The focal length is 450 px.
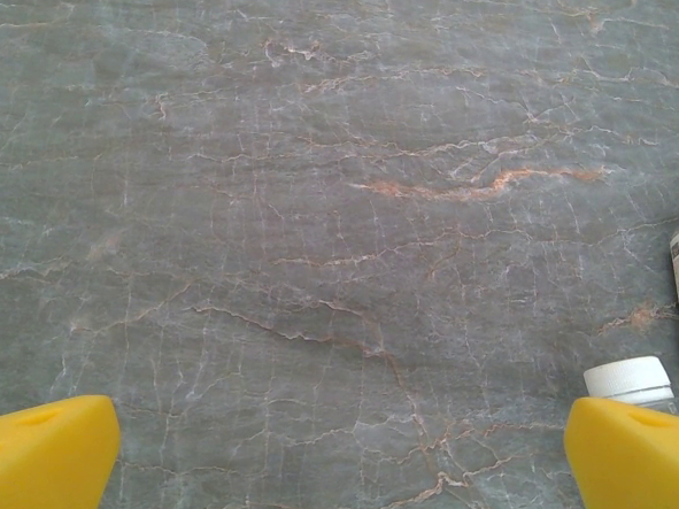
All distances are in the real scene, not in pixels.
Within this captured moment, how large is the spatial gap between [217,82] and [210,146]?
5.5 cm

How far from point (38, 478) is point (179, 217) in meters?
0.20

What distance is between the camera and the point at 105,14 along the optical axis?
0.32 m

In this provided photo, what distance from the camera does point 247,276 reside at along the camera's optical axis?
0.24m

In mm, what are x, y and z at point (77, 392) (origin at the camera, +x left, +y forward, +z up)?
(122, 208, -64)

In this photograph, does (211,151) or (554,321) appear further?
(211,151)

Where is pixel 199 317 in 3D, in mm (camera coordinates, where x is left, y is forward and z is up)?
(72, 231, -32)

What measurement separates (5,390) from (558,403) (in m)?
0.27

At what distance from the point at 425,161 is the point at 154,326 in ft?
0.62

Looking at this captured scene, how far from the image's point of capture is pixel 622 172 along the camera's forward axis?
0.31 metres

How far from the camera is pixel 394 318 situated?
242 mm

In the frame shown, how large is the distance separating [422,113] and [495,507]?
238 mm

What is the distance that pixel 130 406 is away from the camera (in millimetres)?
209

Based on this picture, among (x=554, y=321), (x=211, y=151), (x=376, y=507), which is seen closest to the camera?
(x=376, y=507)

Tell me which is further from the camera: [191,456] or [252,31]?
[252,31]

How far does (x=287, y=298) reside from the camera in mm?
241

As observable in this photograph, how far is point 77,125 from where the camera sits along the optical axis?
0.901ft

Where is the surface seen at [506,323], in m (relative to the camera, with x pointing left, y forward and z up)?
(-0.091, 0.248, -0.038)

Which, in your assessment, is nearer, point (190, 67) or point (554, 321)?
point (554, 321)

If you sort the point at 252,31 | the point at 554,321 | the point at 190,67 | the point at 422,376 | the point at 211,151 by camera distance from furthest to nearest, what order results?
the point at 252,31 → the point at 190,67 → the point at 211,151 → the point at 554,321 → the point at 422,376

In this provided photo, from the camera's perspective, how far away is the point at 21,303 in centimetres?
22.3

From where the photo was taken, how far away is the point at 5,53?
0.29 m

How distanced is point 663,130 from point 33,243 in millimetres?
420
